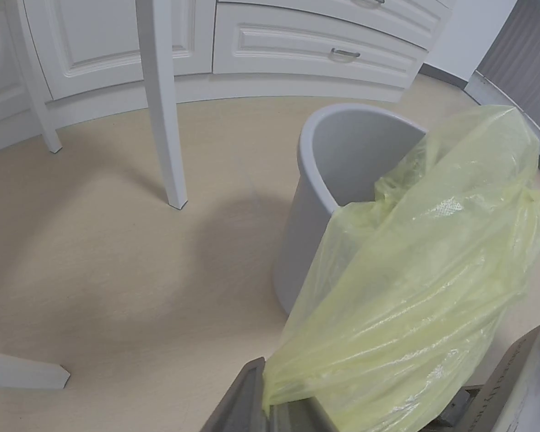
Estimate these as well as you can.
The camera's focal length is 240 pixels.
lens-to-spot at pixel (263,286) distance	0.349 metres
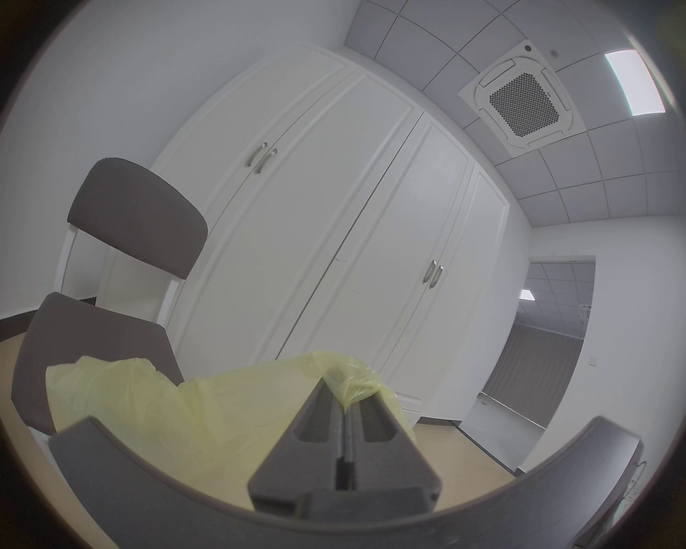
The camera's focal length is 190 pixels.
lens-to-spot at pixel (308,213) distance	0.597 metres
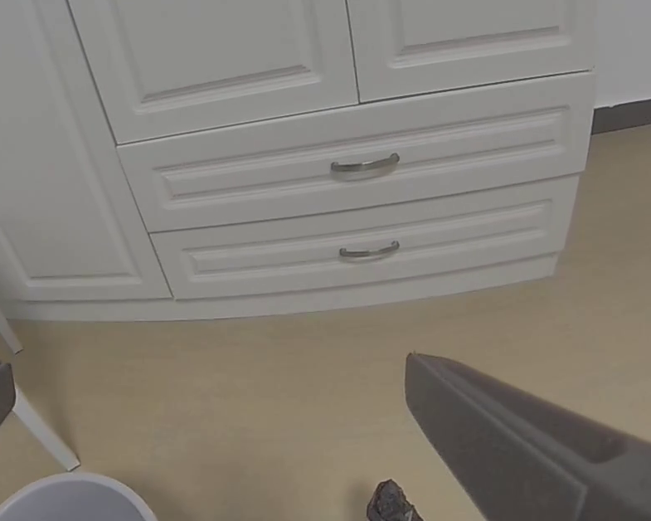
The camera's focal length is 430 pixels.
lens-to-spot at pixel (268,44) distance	0.553 metres
